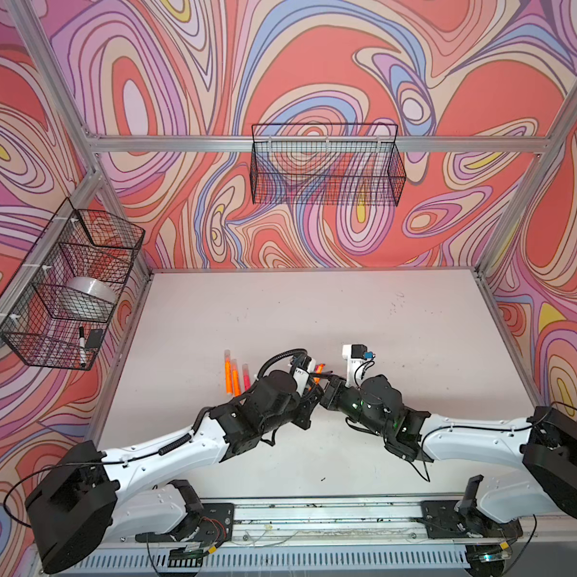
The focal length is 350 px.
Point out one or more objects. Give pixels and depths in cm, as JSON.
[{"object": "white tape roll", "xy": [92, 290], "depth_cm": 74.5}, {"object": "aluminium front rail", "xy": [356, 520], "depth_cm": 75.9}]
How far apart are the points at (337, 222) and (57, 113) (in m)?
0.789
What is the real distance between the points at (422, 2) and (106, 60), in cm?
70.0
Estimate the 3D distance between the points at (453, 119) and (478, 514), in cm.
90.0
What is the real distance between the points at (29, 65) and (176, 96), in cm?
29.5
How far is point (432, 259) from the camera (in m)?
1.272
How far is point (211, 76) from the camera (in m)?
0.828
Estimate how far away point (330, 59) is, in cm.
81.2
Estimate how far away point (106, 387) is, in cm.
99.3
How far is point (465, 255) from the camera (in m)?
1.267
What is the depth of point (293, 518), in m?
0.759
